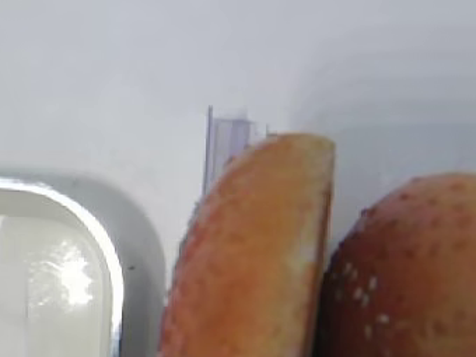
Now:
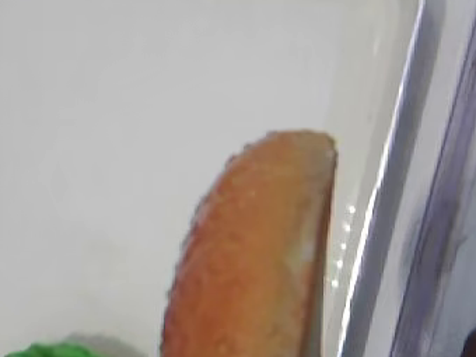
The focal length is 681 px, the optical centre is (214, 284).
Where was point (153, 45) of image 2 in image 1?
out of view
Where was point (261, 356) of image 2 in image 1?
moved
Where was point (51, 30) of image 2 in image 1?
out of view
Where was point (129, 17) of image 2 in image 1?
out of view
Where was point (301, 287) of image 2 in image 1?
moved
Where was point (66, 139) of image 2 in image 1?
out of view
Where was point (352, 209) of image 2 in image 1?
out of view
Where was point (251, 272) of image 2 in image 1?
moved
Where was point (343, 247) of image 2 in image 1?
out of view
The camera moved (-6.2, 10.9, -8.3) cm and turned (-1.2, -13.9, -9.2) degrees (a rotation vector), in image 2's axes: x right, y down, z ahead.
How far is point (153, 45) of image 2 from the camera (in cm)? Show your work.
Match in image 1: out of view, so can't triangulate
Depth by eye: about 32.6 cm
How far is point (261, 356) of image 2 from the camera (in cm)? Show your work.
Match in image 1: it moved, so can't triangulate
Depth by eye: about 10.1 cm
